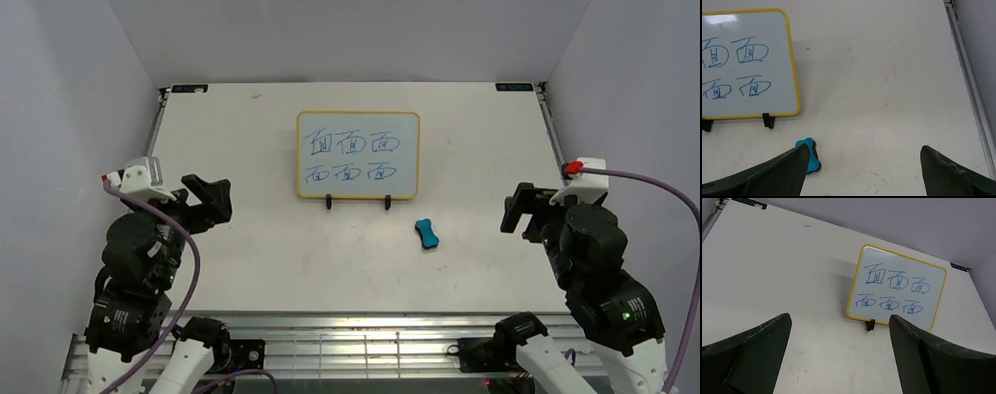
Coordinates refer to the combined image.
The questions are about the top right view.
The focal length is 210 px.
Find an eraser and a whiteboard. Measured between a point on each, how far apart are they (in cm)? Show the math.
Eraser: at (813, 165), depth ~ 41.5 cm
Whiteboard: at (745, 66), depth ~ 42.5 cm
Gap in the image plane ~ 24.8 cm
Depth gap = 42.5 - 41.5 = 1.0 cm
Distance = sqrt(gap in the image plane**2 + depth gap**2) = sqrt(24.8**2 + 1.0**2) = 24.8 cm
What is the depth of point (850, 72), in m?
0.52
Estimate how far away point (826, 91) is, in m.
0.50
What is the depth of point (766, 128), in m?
0.47
